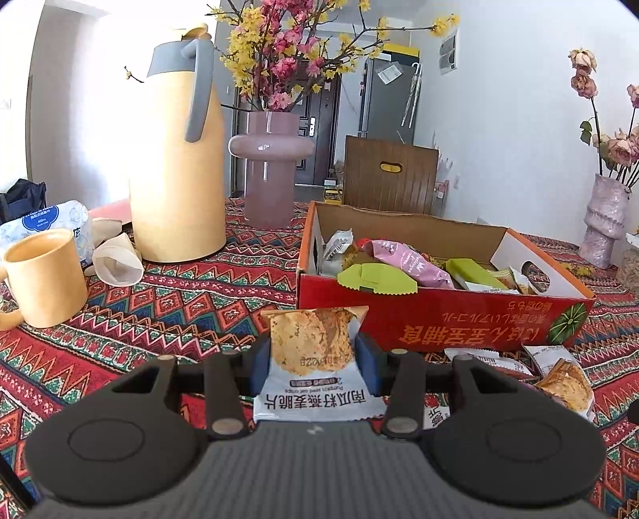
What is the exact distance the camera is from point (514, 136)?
1108 mm

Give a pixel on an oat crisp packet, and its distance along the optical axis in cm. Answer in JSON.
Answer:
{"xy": [316, 359], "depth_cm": 12.8}

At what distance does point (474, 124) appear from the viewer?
1518 mm

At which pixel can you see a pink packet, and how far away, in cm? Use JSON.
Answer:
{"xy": [403, 262], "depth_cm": 23.6}

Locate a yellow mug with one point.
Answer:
(46, 278)

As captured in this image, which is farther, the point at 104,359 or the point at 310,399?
the point at 104,359

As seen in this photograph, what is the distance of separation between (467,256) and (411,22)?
12.329ft

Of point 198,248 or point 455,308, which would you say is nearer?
point 455,308

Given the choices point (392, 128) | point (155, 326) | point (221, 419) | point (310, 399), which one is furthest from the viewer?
point (392, 128)

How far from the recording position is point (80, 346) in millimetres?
196

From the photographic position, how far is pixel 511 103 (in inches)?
43.06

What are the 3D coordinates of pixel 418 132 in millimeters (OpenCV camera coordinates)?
(1009, -1319, 2625)

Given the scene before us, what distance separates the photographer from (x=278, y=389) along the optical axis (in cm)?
12.1

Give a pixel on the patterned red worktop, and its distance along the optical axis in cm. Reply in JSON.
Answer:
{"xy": [168, 315], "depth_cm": 25.9}

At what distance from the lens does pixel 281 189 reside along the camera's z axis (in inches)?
19.09

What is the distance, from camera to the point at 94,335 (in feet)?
0.702

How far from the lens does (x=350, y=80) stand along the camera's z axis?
3.822m

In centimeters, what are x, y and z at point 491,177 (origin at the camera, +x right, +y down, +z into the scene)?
(94.0, -47.8, 135.5)

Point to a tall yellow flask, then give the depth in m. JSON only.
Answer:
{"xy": [180, 160], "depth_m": 0.306}

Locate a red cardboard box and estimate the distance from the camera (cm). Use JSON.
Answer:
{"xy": [439, 319], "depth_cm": 22.3}

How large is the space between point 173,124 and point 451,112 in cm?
217.7

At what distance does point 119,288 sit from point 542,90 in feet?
5.011

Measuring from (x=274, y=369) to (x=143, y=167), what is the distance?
0.306m
